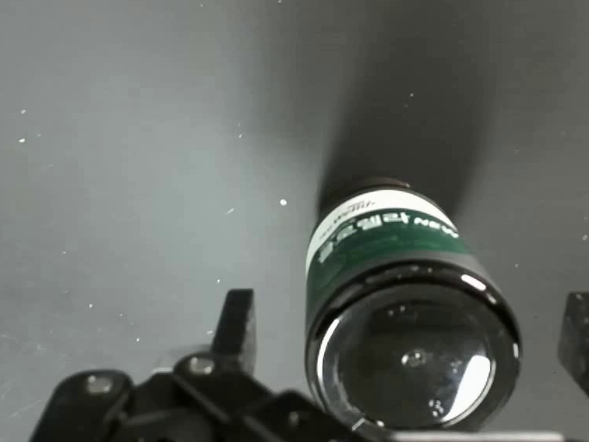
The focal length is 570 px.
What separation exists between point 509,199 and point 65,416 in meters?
0.23

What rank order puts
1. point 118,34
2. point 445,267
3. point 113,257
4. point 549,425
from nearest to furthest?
point 445,267, point 118,34, point 113,257, point 549,425

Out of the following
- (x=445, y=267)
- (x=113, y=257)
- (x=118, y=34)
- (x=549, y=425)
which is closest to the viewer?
(x=445, y=267)

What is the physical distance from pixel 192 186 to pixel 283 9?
89 mm

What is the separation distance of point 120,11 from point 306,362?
169 mm

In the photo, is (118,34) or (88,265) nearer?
(118,34)

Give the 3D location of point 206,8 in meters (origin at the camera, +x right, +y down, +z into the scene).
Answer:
(-0.037, -0.089, 0.246)

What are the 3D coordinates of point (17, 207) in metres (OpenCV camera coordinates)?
(-0.132, -0.006, 0.276)

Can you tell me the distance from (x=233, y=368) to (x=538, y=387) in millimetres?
249

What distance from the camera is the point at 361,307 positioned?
0.538ft

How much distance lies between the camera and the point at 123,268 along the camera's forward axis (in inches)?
11.25

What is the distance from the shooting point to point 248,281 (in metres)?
0.29

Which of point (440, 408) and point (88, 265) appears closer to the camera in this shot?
point (440, 408)

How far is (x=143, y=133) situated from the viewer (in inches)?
10.37

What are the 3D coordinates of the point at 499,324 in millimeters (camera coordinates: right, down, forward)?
(60, 30, 164)

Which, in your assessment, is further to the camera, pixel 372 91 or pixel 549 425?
pixel 549 425

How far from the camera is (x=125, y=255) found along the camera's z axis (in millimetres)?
283

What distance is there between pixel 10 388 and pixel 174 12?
0.22m

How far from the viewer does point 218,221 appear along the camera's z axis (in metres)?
0.28

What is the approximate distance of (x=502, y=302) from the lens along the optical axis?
16.6 centimetres

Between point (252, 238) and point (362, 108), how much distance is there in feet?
0.27

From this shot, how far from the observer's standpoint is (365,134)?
26.2 centimetres

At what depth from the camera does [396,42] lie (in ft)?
0.82
